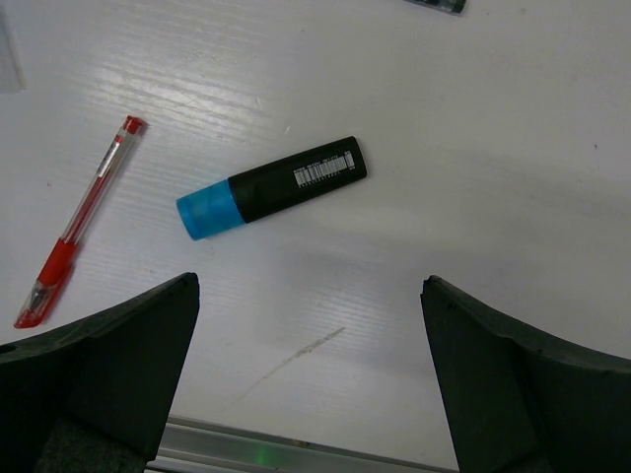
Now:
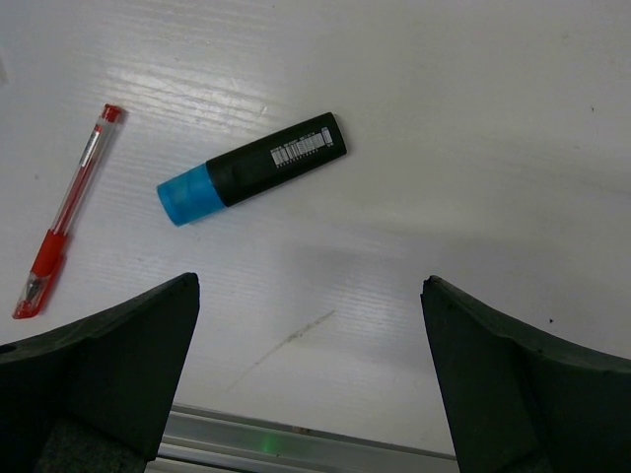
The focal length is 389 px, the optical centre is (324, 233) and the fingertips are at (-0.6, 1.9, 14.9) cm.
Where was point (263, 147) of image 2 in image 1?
[287, 167]
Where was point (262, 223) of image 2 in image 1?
[279, 239]
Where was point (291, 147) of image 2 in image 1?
[314, 168]
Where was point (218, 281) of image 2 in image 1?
[229, 295]
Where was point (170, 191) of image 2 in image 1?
[190, 205]
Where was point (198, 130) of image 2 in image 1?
[220, 146]
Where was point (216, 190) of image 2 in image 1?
[237, 206]
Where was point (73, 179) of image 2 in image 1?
[89, 189]
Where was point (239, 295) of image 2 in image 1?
[249, 309]
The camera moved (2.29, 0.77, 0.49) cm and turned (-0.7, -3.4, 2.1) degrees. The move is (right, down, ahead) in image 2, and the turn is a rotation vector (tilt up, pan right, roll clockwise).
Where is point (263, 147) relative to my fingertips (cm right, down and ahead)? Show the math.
Match in image 1: (287, 167)
Lens distortion: small
Without the rotation = (287, 167) rotated by (0.7, 3.4, -2.1) degrees = (308, 163)
Disparity in x = 308 - 263 = 45 px
Pixels from centre = 308 - 324 = -16 px
Depth = (focal length · move right - pixels from centre · move ahead) / disparity = (389 · 2.29 - (-16) · 0.49) / 45 = (890.81 - (-7.84)) / 45 = 898.65 / 45 = 20.0 cm
Right of the camera = (x - centre x) · depth / focal length = (263 - 324) · 20.0 / 389 = -3.1 cm
Down from the camera = (y - centre y) · depth / focal length = (147 - 233) · 20.0 / 389 = -4.4 cm
Offset = (right, down, depth) - fingertips = (-3.1, -4.4, 20.0) - (-0.6, 1.9, 14.9) = (-2.5, -6.3, 5.1) cm
Would closing now pinch that exact spot? no
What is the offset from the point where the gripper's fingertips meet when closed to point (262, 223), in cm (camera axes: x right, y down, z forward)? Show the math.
Match in image 1: (279, 239)
Lens distortion: small
Without the rotation = (279, 239) rotated by (0.7, 3.4, -2.1) degrees = (302, 235)
Disparity in x = 302 - 262 = 40 px
Pixels from centre = 302 - 324 = -22 px
Depth = (focal length · move right - pixels from centre · move ahead) / disparity = (389 · 2.29 - (-22) · 0.49) / 40 = (890.81 - (-10.78)) / 40 = 901.59 / 40 = 22.5 cm
Right of the camera = (x - centre x) · depth / focal length = (262 - 324) · 22.5 / 389 = -3.6 cm
Down from the camera = (y - centre y) · depth / focal length = (223 - 233) · 22.5 / 389 = -0.6 cm
Offset = (right, down, depth) - fingertips = (-3.6, -0.6, 22.5) - (-0.6, 1.9, 14.9) = (-3.0, -2.5, 7.6) cm
Would closing now pinch that exact spot? no
